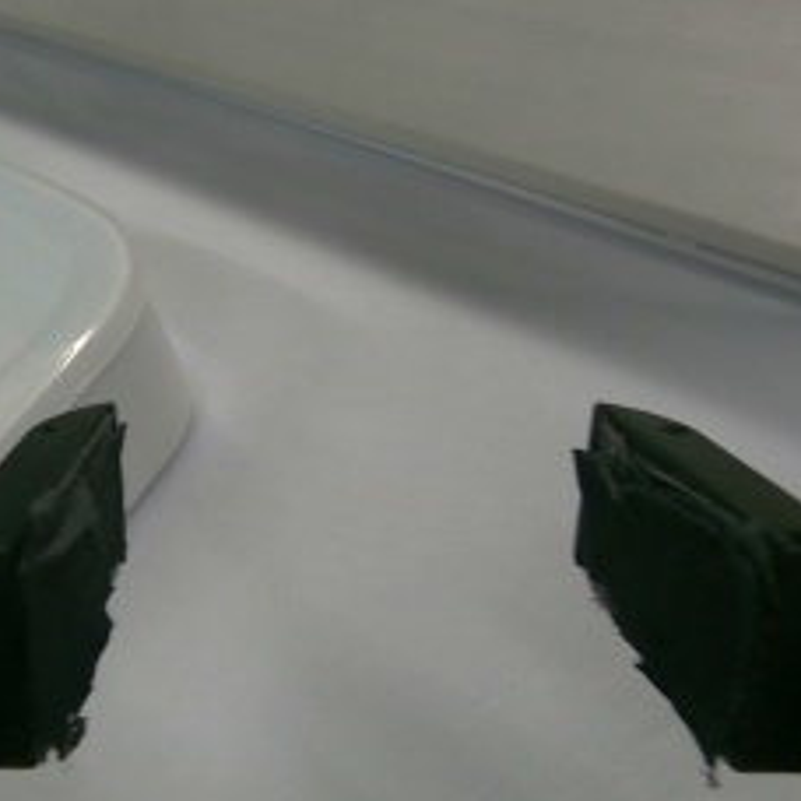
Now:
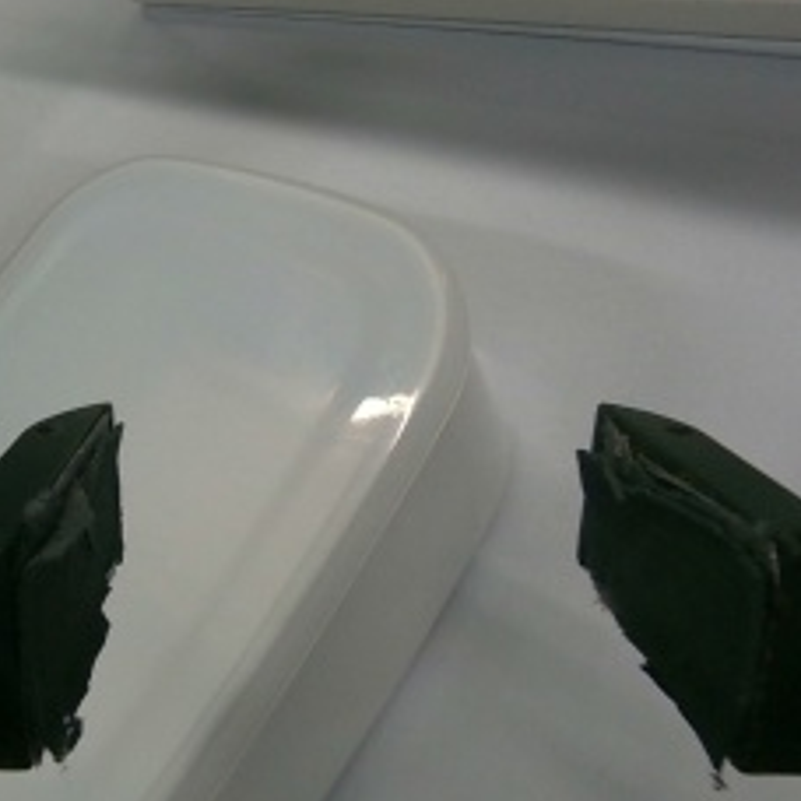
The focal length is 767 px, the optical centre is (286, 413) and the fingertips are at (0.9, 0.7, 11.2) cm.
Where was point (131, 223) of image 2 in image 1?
out of view
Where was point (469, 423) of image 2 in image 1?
[152, 372]
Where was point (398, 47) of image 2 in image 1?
[182, 107]
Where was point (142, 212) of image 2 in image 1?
out of view
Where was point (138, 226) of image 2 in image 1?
out of view
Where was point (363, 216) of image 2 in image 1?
[86, 211]
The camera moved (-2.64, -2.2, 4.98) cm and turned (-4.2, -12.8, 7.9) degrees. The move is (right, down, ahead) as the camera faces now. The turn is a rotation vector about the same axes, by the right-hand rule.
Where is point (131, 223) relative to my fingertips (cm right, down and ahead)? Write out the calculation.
In image 1: out of view, so can't triangulate
Depth ~ 16.1 cm
Right of the camera = (x - centre x) * depth / focal length = (131 - 286) * 16.1 / 767 = -3.3 cm
Down from the camera = (y - centre y) * depth / focal length = (223 - 413) * 16.1 / 767 = -4.0 cm
From the fingertips = (right, down, depth) - fingertips = (-3.3, -4.0, 16.1) - (0.9, 0.7, 11.2) = (-4.2, -4.7, 4.9) cm
Would the fingertips close on that exact spot? no
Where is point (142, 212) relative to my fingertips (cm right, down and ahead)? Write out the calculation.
In image 1: out of view, so can't triangulate
Depth ~ 16.1 cm
Right of the camera = (x - centre x) * depth / focal length = (142 - 286) * 16.1 / 767 = -3.0 cm
Down from the camera = (y - centre y) * depth / focal length = (212 - 413) * 16.1 / 767 = -4.2 cm
From the fingertips = (right, down, depth) - fingertips = (-3.0, -4.2, 16.1) - (0.9, 0.7, 11.2) = (-3.9, -4.9, 4.9) cm
Would the fingertips close on that exact spot? no
